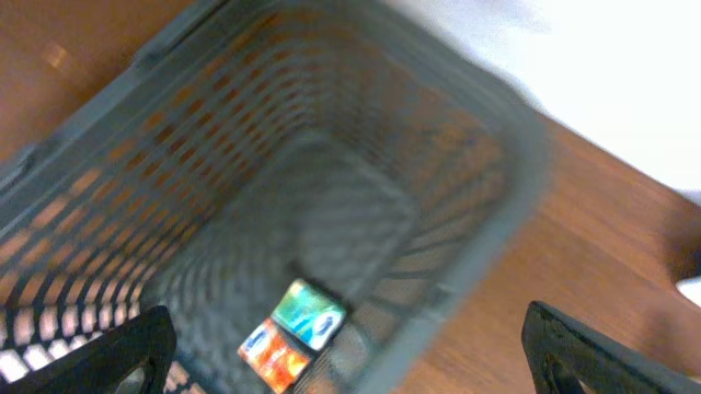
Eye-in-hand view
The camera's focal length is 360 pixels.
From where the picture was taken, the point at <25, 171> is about 25.4 cm away.
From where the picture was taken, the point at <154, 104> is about 29.7 cm away.
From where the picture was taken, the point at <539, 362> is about 8.7 cm away.
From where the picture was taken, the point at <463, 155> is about 33.7 cm away.
